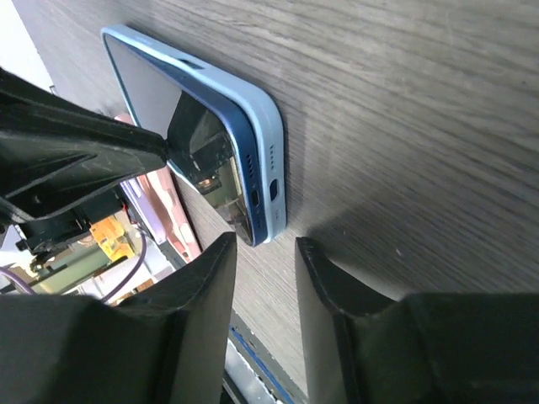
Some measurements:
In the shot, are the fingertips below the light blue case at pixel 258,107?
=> yes
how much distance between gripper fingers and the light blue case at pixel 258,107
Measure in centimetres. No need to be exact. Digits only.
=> 6
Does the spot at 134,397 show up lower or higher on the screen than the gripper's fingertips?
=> lower
